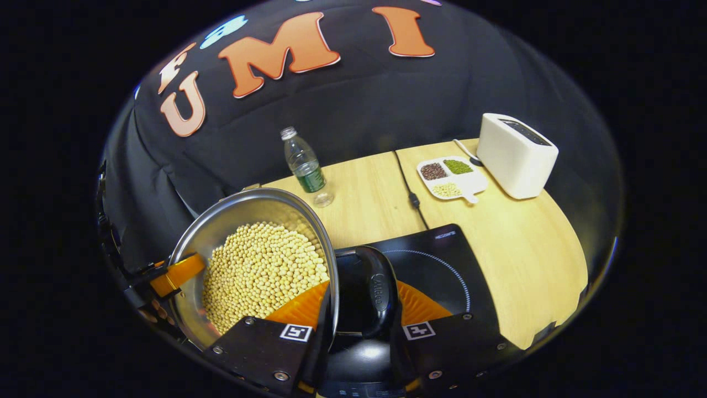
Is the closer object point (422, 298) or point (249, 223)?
point (422, 298)

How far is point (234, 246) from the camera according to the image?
19.0 centimetres

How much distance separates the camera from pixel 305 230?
18.4 cm

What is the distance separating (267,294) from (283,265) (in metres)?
0.044

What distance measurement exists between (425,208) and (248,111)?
503 millimetres

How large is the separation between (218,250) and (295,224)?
141mm

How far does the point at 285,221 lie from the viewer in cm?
19.9

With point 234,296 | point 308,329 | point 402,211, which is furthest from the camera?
point 402,211

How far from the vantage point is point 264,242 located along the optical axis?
0.194 meters

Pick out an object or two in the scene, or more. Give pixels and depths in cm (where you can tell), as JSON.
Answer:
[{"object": "pot", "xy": [237, 213], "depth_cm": 19.4}, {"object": "black induction cooktop", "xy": [442, 260]}, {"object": "white toaster", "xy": [516, 155]}, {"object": "water bottle", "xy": [306, 168]}]

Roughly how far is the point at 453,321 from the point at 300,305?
0.091 meters

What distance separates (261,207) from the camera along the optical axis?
0.192 m

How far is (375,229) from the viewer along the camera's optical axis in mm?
302

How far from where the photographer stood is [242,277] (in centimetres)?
16.1

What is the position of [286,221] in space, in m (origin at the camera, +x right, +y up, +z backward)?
(-0.080, -0.025, -0.196)

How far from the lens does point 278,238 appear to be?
19.7 centimetres

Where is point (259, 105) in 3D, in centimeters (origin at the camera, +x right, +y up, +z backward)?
(-24.9, 28.7, -34.3)

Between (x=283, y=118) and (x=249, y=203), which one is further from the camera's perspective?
(x=283, y=118)
